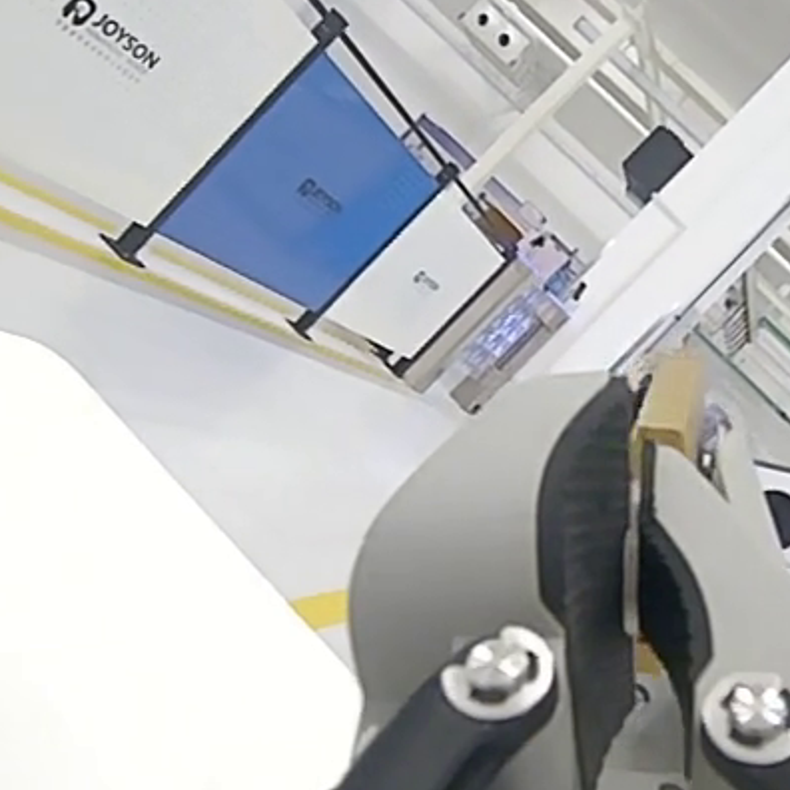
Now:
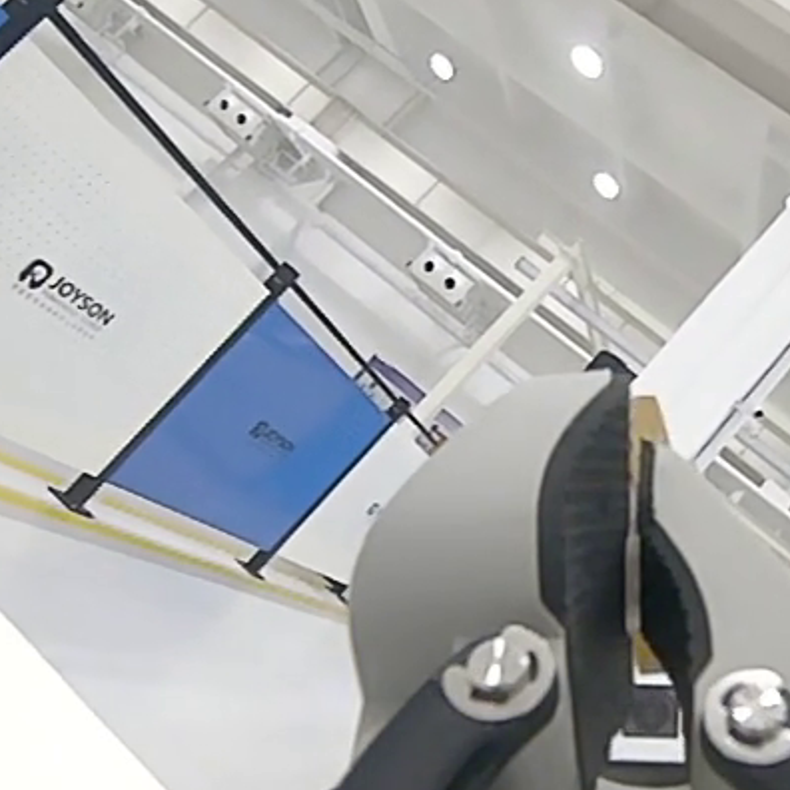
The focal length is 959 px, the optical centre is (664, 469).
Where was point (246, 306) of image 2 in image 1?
[293, 55]
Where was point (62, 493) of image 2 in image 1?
[114, 242]
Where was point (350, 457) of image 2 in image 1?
[397, 222]
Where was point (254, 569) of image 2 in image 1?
[302, 329]
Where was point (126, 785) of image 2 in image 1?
[189, 534]
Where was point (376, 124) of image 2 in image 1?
out of view
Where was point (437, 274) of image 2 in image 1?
[491, 29]
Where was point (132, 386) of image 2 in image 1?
[180, 135]
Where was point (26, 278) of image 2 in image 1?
[70, 14]
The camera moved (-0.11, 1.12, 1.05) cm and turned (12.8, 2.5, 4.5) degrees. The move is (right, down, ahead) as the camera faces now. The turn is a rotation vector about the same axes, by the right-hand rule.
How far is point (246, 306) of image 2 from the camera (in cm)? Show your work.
Match in image 1: (293, 55)
Lens distortion: small
Corrected for the turn = (293, 55) rotated by (-12.8, -2.5, -4.5) degrees = (248, 315)
Disparity in y = 315 − 306 = 9 px, too small to triangulate
Estimated depth ≈ 341.3 cm
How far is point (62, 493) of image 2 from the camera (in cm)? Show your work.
Match in image 1: (114, 242)
Lens distortion: too large to triangulate
Estimated depth ≈ 327.4 cm
